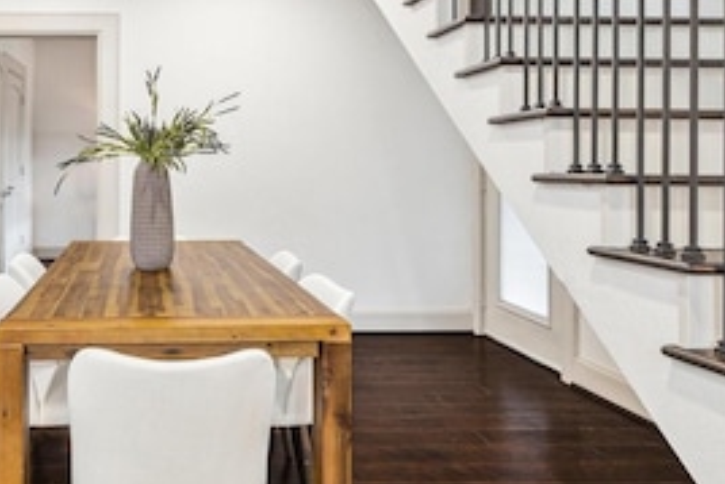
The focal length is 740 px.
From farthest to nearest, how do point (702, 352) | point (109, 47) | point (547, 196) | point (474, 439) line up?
1. point (109, 47)
2. point (474, 439)
3. point (547, 196)
4. point (702, 352)

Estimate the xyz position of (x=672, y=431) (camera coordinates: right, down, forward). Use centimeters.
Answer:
(63, 39, 189)

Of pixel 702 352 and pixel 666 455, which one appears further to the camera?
pixel 666 455

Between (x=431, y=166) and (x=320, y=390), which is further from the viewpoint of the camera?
(x=431, y=166)

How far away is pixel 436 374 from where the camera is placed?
4297 mm

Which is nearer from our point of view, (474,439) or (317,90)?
(474,439)

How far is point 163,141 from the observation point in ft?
7.52

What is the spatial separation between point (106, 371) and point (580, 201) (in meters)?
1.32

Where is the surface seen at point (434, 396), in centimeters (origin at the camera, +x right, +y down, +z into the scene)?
(29, 74, 393)

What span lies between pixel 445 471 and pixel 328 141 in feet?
7.90

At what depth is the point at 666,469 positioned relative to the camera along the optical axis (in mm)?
3312

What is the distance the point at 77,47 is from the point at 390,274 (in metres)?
5.15

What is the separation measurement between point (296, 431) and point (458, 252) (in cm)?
242

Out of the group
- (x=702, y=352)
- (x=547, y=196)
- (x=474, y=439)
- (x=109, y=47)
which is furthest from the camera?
(x=109, y=47)

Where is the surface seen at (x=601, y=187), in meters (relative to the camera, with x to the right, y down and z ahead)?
(0.56, -0.15, 2.07)

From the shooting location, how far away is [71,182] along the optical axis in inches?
331

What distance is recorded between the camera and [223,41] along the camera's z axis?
15.1ft

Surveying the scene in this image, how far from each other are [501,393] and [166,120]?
8.03 feet

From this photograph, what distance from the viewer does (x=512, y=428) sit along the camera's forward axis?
3577 millimetres

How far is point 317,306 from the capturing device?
6.59 feet

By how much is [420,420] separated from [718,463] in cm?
190

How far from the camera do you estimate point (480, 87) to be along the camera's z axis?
2709 millimetres

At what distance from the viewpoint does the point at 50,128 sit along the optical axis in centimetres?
806
